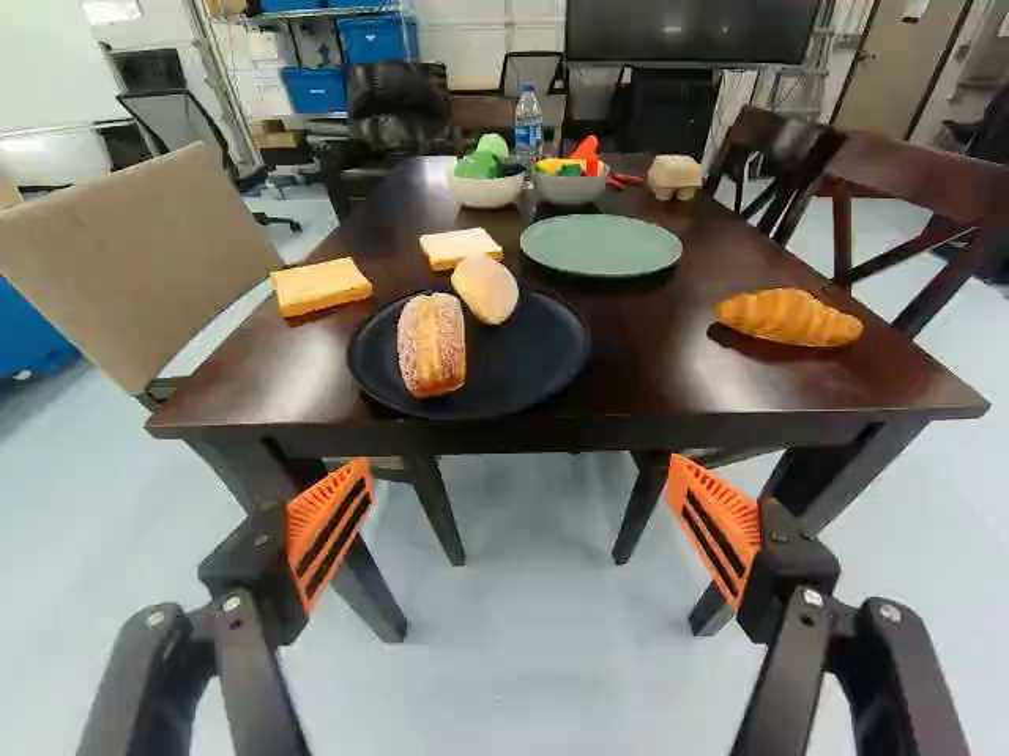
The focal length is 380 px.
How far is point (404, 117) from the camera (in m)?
2.639
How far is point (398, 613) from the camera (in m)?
0.731
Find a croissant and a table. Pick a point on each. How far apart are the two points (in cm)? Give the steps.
Croissant: pixel (789, 318), depth ~ 37.3 cm
Table: pixel (678, 375), depth ~ 34.9 cm
Offset across the image ~ 13.5 cm
Depth offset = 37.3 - 34.9 = 2.4 cm
Straight-line distance = sqrt(offset across the image**2 + depth offset**2) = sqrt(13.5**2 + 2.4**2) = 13.7 cm
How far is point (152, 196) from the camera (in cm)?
60.4
